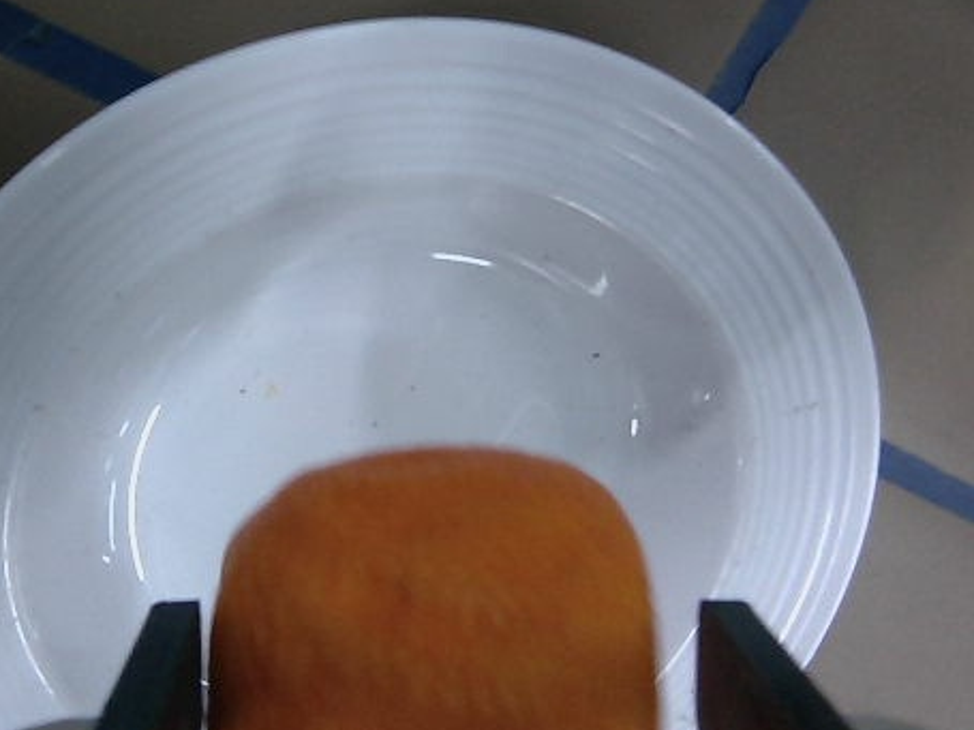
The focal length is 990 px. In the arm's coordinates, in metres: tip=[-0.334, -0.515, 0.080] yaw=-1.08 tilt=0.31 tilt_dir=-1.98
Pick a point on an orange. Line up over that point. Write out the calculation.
Orange: pixel (433, 624)
Where the gripper would land: (442, 641)
Gap right in the picture ~ -0.004 m
Gap up in the picture ~ 0.014 m
Picture right, in the arm's axes = (cos(yaw), sin(yaw)) = (cos(-1.08), sin(-1.08)) = (0.471, -0.882)
Picture up, in the arm's axes = (-sin(yaw), cos(yaw)) = (0.882, 0.471)
Move = gap right * picture right + gap up * picture up = -0.004 * (0.471, -0.882) + 0.014 * (0.882, 0.471) = (0.010, 0.010) m
New position = tip + move = (-0.334, -0.515) + (0.010, 0.010) = (-0.324, -0.505) m
Length of the move = sqrt(0.010**2 + 0.010**2) = 0.014 m
Already lined up (within 0.02 m)? 0.014 < 0.02, so yes
